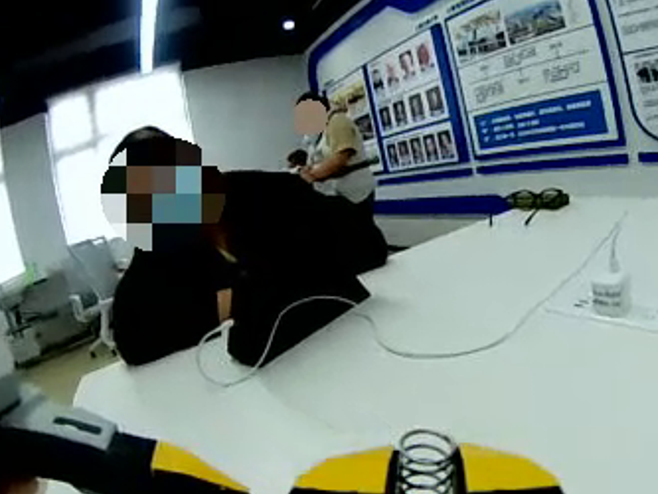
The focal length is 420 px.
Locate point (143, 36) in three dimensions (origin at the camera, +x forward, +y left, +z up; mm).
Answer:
(3036, 1719, 1769)

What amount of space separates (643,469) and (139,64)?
203.56 inches

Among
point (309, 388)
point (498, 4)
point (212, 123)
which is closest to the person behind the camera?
point (309, 388)

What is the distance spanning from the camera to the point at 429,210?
3.50 metres

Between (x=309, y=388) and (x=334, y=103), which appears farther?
(x=334, y=103)

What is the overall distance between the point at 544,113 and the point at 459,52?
820 millimetres

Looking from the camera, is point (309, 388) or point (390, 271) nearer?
point (309, 388)

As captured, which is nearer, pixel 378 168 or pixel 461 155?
pixel 461 155

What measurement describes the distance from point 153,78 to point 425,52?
122.54 inches

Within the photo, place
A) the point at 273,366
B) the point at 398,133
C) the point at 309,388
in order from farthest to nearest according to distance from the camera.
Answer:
the point at 398,133 → the point at 273,366 → the point at 309,388

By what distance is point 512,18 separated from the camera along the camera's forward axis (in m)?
2.09

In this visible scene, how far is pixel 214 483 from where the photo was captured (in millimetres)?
160

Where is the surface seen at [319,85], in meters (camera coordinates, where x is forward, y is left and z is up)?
(4.616, 0.179, 1.864)

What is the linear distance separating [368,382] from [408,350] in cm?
6.4

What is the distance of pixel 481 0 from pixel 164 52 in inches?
138.58

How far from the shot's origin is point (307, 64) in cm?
473.9

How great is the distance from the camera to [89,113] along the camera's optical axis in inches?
158.15

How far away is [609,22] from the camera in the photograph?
5.051 feet

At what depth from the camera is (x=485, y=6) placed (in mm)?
2245

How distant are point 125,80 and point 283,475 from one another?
494.1 centimetres

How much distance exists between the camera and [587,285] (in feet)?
1.42

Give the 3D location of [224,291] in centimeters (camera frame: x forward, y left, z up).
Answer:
(68.0, 17.8, -7.2)

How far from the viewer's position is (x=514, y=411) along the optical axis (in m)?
0.27
